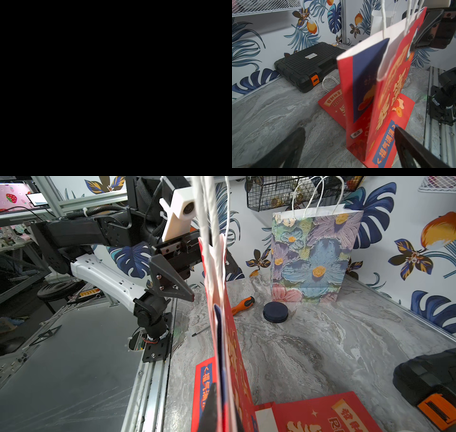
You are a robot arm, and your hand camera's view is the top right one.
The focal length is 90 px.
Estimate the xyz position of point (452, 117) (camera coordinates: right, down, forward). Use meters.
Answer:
(0.425, 0.125, 0.347)

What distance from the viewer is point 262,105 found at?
437mm

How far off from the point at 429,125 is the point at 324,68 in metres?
0.523

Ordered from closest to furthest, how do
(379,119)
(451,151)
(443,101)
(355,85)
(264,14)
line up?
(355,85) → (379,119) → (451,151) → (443,101) → (264,14)

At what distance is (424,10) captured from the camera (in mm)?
149

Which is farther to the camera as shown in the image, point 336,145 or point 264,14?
point 264,14

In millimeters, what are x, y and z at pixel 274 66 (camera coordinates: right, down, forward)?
(-396, -94, 562)

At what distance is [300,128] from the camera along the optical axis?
0.096m

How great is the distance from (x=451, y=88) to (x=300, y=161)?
1.820 ft

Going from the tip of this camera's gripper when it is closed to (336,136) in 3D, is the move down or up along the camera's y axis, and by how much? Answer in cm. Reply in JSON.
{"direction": "down", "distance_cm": 12.3}

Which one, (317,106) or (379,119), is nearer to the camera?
(379,119)

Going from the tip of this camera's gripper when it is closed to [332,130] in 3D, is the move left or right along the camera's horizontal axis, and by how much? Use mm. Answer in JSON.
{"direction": "left", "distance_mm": 47}

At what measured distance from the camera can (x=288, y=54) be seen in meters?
0.597

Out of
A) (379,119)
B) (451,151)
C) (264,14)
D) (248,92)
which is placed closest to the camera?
(379,119)

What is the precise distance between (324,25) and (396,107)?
0.707 m

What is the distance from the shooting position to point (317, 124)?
0.368m

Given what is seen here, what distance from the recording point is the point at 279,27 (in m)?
0.504

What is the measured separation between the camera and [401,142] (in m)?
0.083

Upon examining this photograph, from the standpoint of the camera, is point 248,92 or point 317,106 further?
point 248,92

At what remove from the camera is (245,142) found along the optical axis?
338 mm

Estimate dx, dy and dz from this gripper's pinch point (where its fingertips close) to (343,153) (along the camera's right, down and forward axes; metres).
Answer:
(-0.006, 0.154, 0.203)

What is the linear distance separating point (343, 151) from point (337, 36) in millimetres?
843

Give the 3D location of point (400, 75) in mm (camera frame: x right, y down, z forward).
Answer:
(108, -16, 170)

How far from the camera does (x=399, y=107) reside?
38.3 cm

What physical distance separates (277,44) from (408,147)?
0.663m

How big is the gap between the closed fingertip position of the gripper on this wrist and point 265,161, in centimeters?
6.4

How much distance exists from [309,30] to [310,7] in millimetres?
121
